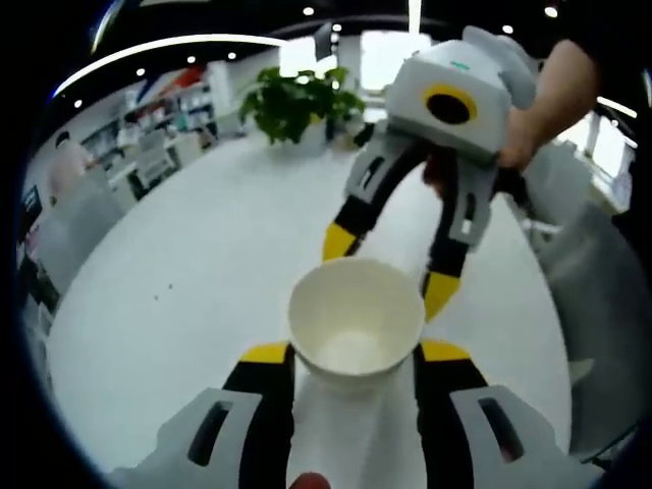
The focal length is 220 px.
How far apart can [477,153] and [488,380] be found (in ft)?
0.700

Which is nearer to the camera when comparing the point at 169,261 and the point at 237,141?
the point at 169,261

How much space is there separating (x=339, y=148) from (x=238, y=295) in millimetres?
571

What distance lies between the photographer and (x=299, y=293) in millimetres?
123

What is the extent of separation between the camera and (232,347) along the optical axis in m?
0.196

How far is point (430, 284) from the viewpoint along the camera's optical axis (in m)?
0.129

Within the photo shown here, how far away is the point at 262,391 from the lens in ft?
0.208

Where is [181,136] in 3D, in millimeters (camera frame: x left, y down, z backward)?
(2026, -1394, -1760)

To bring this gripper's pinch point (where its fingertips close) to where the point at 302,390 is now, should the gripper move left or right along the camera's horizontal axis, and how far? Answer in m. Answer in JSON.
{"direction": "left", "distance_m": 0.041}

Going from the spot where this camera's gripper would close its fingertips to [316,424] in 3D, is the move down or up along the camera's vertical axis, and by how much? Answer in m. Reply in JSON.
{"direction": "down", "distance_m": 0.103}

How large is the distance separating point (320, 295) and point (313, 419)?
12.3cm

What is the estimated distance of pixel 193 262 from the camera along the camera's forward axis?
0.954 ft

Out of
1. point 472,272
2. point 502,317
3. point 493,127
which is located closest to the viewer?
point 493,127

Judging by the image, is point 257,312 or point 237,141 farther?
point 237,141

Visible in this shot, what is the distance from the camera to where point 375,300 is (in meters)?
0.145

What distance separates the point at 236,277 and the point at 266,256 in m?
0.054

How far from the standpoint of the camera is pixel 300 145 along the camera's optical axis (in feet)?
1.963

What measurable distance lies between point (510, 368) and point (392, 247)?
23.1 cm

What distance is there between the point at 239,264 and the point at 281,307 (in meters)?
0.106

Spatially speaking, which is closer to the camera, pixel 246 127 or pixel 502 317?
pixel 502 317

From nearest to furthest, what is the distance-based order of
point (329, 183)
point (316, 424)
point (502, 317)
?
point (316, 424)
point (502, 317)
point (329, 183)

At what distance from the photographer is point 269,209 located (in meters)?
0.391

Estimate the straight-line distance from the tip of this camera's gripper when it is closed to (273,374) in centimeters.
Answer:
5.7

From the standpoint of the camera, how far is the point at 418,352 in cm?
9.9

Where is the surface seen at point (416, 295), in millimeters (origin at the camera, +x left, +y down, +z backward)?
(-40, 27, -123)

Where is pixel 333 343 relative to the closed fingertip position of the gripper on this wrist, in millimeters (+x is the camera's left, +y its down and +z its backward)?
(8, 13, -15)

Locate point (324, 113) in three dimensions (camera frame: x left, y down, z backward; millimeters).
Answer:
(72, -403, -543)
